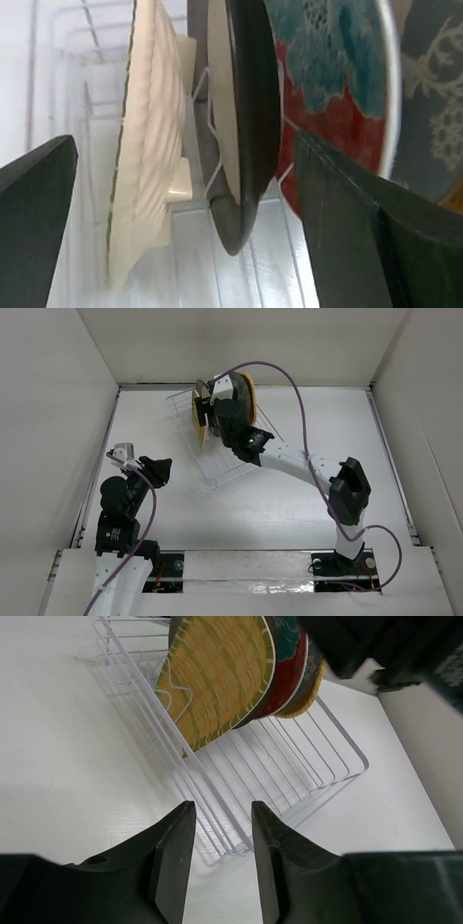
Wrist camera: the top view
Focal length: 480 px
Counting only the direction the gripper points, the dark grey patterned plate near <434, 56> is ahead of the jaw tips by one hundred seventeen millimetres.
The separation between the fingertips and the yellow ribbed plate near <150, 129> measures fifty-two millimetres.
The brown-rimmed cream plate near <237, 93> is located seventy-eight millimetres from the end effector's fingertips.
The red-rimmed teal plate near <332, 33> sits two hundred three millimetres from the gripper's fingertips.
The lateral shift required before the jaws line up with the dark grey patterned plate near <434, 56> is one hundred forty-eight millimetres right.
